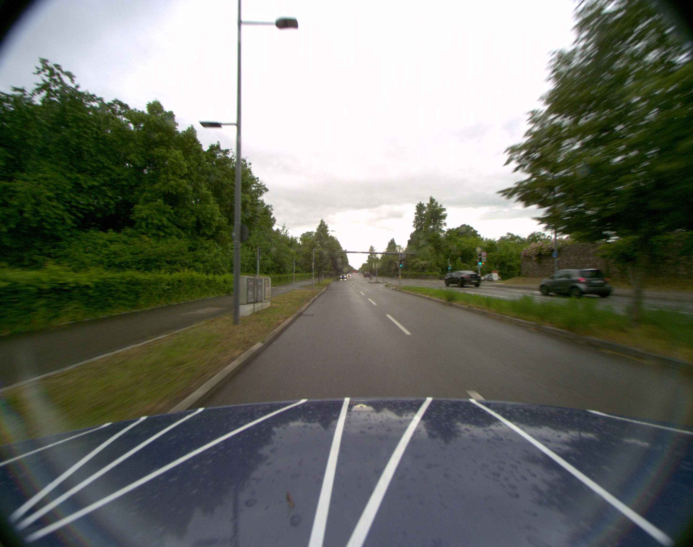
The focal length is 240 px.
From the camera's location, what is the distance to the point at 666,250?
15.4 m

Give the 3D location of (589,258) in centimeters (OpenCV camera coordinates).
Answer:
(1997, -146, 2008)

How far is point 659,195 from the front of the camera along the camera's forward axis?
15.5 ft

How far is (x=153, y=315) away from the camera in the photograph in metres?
9.20

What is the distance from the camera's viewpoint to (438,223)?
5994 centimetres

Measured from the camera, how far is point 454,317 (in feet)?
28.8

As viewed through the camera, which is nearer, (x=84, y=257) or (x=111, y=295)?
(x=111, y=295)

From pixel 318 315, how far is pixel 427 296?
802 centimetres

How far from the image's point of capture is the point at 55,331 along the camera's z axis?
6.62m

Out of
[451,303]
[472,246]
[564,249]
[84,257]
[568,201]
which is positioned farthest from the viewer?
[472,246]

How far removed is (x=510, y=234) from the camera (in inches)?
2980

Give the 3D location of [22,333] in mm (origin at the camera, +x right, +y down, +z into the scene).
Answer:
(-8047, 1429, 6013)

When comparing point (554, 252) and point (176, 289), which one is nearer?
point (176, 289)

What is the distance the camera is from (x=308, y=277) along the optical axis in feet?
182

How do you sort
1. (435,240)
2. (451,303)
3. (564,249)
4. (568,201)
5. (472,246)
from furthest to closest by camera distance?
(435,240) → (472,246) → (564,249) → (451,303) → (568,201)

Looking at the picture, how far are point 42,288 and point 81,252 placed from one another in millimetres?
9373

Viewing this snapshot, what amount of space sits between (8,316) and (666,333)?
14.7m

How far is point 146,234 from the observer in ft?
56.4

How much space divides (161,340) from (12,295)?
375 centimetres

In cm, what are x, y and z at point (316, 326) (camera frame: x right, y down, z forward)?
(-101, 164, 796)

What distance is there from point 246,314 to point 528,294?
59.7ft

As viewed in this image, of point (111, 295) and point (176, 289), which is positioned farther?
point (176, 289)

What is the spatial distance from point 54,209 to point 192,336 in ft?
51.4
